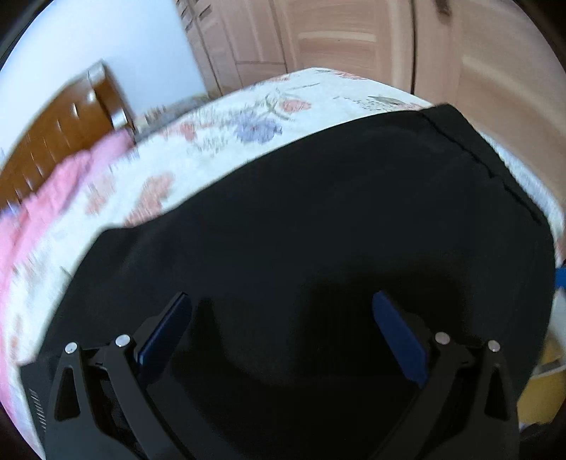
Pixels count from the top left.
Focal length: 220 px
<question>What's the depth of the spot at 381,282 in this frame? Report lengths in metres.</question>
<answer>0.098 metres</answer>
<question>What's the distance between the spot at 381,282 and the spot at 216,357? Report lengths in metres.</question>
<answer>0.090 metres</answer>
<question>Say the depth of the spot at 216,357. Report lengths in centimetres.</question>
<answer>9.3 centimetres</answer>
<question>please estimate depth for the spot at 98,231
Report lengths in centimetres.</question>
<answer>19.6 centimetres</answer>
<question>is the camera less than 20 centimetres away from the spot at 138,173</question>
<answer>No</answer>
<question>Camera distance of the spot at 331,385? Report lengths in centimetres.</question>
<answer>8.1 centimetres</answer>
